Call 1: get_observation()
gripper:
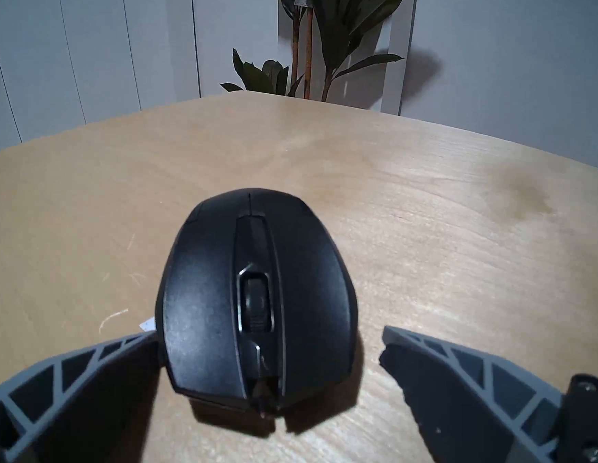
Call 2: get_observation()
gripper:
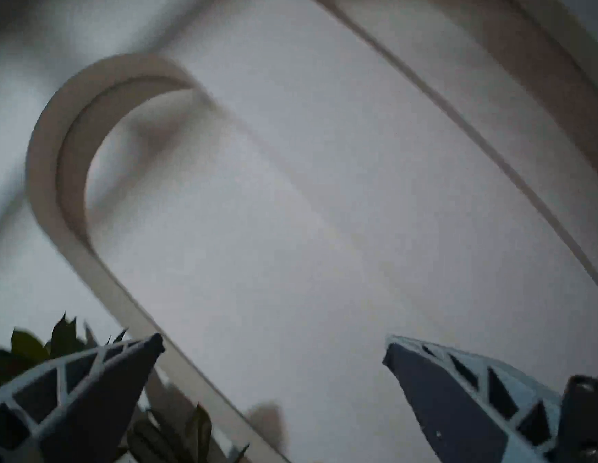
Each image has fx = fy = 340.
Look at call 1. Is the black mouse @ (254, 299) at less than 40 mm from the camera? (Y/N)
N
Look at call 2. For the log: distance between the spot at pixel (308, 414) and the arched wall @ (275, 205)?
822 mm
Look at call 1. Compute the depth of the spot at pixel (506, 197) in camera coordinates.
226 mm
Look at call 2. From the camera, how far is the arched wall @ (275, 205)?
1267 mm
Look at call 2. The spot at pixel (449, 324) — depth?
1082 mm
